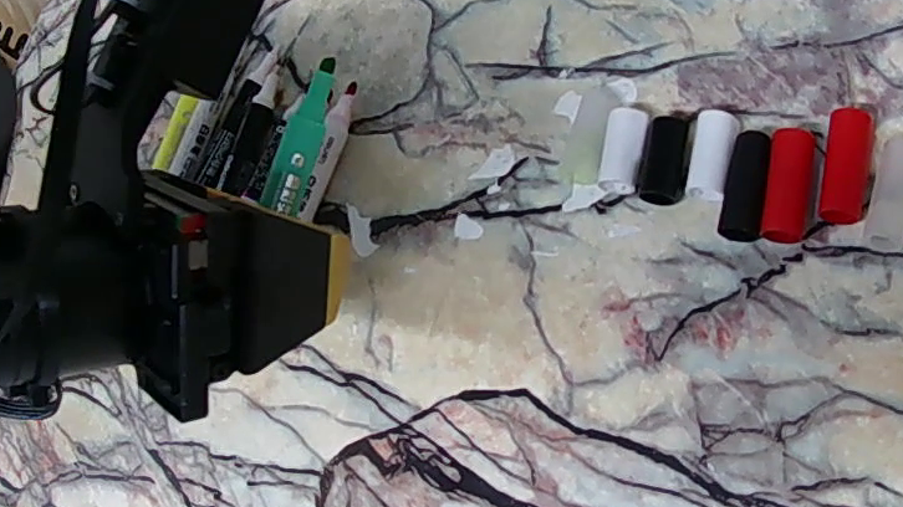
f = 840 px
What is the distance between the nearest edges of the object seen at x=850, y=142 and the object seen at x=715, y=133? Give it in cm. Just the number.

3.6

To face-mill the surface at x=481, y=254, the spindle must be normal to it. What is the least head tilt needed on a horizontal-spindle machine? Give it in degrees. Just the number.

90

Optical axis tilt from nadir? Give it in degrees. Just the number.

38

